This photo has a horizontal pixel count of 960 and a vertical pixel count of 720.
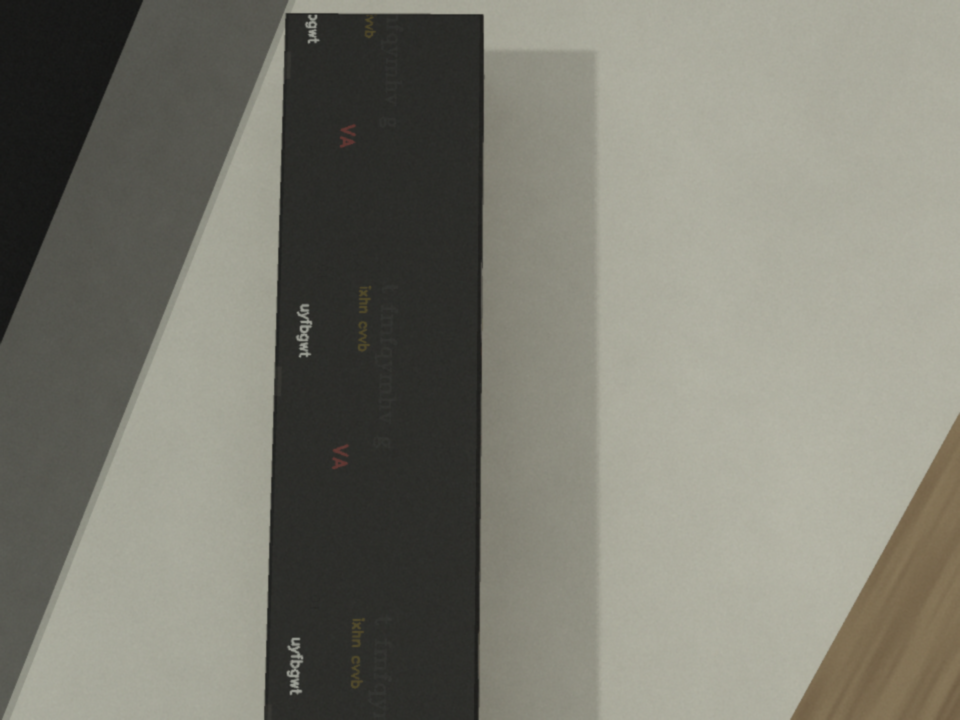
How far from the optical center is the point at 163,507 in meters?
0.541

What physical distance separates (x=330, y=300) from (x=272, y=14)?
2.824 feet

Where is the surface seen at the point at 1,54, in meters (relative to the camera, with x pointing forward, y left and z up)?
(1.150, 0.221, 0.141)

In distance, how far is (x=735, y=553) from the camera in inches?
21.16

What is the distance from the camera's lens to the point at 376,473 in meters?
0.504

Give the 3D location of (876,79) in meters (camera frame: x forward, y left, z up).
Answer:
(0.566, -0.090, 0.064)

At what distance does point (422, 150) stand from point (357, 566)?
0.089 m

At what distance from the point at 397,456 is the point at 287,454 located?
0.022m

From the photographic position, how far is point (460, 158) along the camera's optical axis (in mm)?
521

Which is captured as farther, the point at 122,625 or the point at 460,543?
the point at 122,625

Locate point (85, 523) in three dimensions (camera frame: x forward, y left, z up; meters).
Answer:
(0.541, 0.086, -0.035)

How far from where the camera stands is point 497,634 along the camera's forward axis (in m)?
0.533

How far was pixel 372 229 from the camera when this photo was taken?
1.697 feet

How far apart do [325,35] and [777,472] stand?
136 millimetres

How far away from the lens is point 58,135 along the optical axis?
4.206ft

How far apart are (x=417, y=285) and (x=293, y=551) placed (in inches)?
2.40

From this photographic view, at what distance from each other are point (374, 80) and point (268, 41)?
0.835m

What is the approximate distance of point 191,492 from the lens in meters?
0.542

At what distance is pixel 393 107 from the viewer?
1.720 ft

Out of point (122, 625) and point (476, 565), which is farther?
point (122, 625)
